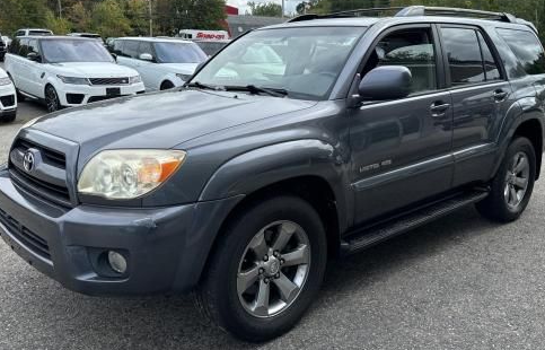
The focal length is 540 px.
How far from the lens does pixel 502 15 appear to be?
5.03 m

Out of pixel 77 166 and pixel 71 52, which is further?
pixel 71 52

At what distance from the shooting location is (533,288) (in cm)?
350

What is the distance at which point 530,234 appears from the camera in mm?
4524

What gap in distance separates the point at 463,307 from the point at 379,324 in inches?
22.8

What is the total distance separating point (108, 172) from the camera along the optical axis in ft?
8.29

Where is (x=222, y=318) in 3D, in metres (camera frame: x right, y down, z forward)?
(-0.24, 0.71, 2.70)

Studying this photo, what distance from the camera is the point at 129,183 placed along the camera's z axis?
8.18 ft

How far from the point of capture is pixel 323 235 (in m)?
3.06

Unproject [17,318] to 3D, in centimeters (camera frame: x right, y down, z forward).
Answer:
(-144, 81, 316)

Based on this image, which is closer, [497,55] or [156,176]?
[156,176]

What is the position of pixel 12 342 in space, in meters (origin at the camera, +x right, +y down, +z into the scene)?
(-1.35, 0.87, 2.91)

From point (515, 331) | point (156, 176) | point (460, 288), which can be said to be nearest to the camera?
point (156, 176)

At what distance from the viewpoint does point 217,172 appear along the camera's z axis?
253 cm

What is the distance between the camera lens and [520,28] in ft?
16.4

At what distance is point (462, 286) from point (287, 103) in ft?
5.58

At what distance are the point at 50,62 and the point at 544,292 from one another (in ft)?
34.1

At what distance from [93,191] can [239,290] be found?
2.83 ft

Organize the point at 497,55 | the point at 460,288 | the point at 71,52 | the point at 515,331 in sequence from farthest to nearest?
1. the point at 71,52
2. the point at 497,55
3. the point at 460,288
4. the point at 515,331

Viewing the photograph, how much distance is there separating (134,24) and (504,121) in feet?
238

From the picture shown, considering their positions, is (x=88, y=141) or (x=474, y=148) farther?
(x=474, y=148)

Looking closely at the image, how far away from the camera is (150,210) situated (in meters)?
2.45

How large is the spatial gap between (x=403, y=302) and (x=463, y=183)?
126 cm
